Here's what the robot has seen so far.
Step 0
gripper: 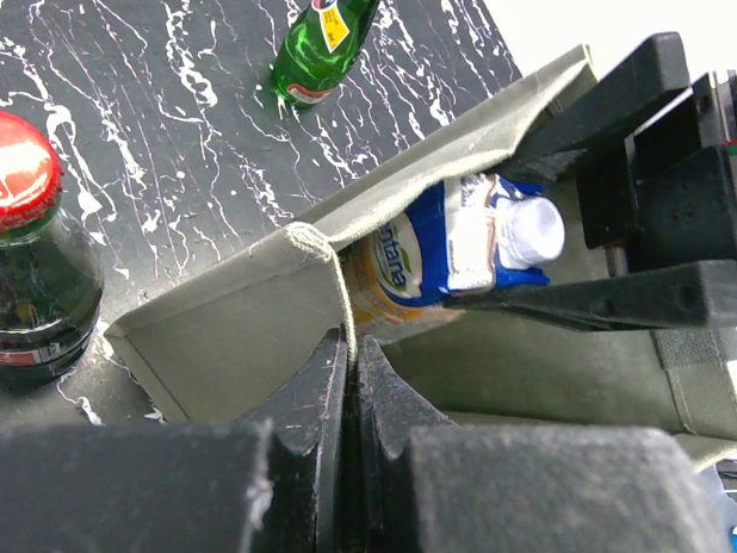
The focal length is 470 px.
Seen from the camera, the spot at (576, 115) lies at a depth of 7.6 inches.
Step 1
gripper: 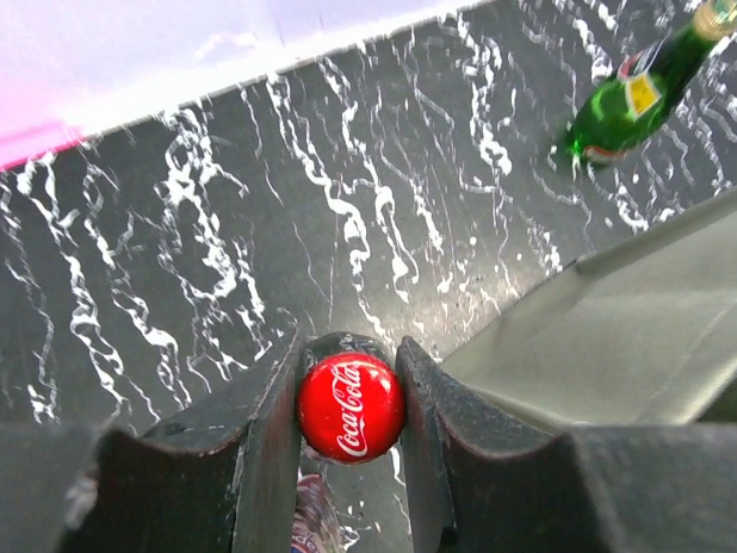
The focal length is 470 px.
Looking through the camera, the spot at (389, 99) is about 20.0 inches away.
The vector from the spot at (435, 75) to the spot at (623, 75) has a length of 7.4 inches.
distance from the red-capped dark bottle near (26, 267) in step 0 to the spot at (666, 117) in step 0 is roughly 9.5 inches
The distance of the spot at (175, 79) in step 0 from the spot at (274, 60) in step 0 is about 4.6 inches.
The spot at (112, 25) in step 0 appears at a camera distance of 16.3 inches.
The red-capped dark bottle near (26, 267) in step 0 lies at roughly 5.6 inches from the camera.
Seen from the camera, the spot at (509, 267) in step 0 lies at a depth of 8.4 inches.
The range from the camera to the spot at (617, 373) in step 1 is 8.3 inches.
